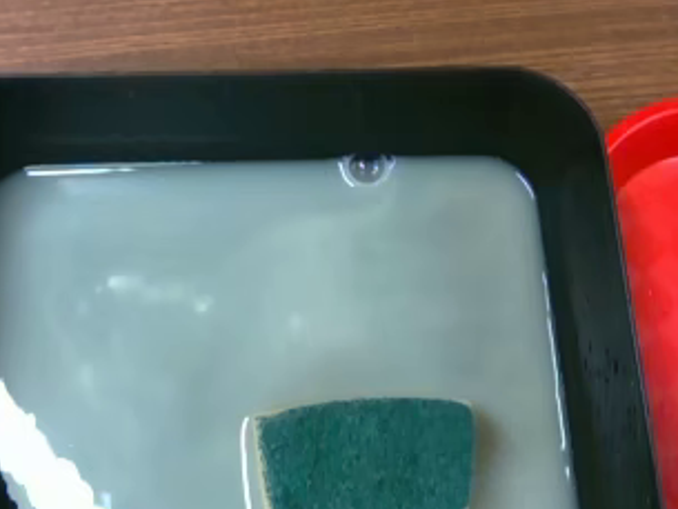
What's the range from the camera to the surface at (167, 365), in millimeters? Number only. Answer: 208
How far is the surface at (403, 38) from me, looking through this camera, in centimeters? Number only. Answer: 24.6
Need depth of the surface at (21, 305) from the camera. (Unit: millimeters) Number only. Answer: 213
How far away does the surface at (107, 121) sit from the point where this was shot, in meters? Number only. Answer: 0.209
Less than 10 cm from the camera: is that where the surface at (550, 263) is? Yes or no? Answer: No.
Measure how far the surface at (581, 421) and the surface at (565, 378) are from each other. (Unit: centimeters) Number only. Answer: 1.3
